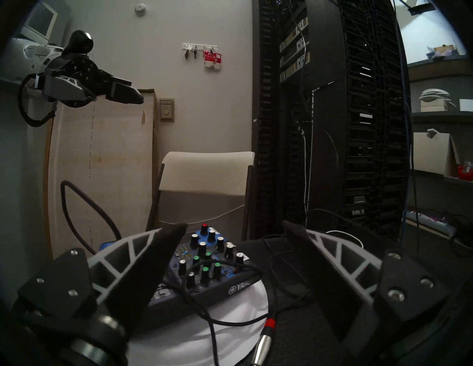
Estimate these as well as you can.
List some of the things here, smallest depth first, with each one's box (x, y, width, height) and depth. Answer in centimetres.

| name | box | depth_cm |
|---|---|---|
| black audio cable | [163, 234, 147, 132] | 17.9 |
| black audio mixer | [138, 224, 123, 108] | 20.0 |
| black server rack | [259, 0, 151, 239] | 44.3 |
| white folding chair | [147, 152, 107, 88] | 87.3 |
| large cardboard box | [47, 93, 107, 165] | 87.7 |
| beige wall switch | [160, 98, 14, 22] | 102.8 |

